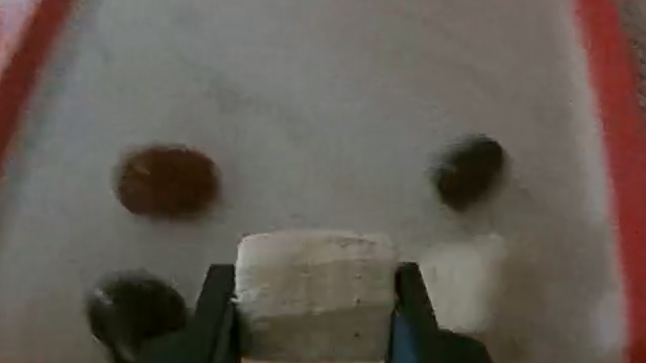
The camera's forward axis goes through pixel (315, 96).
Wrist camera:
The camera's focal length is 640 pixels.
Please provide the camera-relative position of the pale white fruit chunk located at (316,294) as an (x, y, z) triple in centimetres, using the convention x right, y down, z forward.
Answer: (0.1, 3.0, 10.5)
